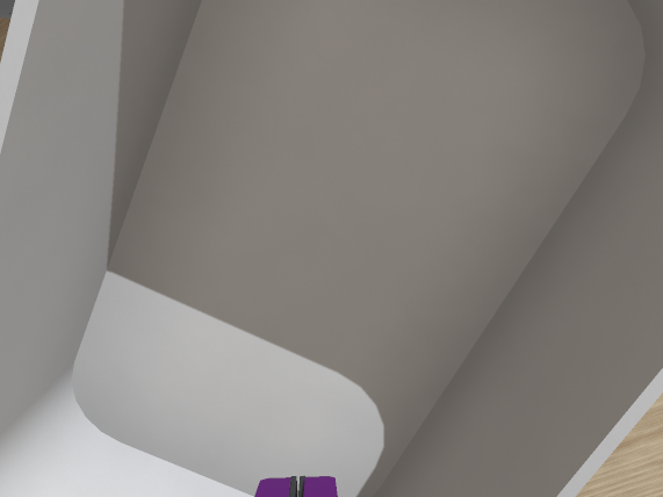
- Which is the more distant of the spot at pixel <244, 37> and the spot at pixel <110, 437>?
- The spot at pixel <110, 437> is further.
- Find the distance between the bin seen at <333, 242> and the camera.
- Roughly 178 mm from the viewpoint.
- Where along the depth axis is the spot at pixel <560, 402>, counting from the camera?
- Around 127 mm.
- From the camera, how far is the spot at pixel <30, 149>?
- It's about 104 mm away.
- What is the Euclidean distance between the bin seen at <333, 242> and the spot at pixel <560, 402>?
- Approximately 89 mm.
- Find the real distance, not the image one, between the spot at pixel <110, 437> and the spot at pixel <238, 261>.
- 100 mm
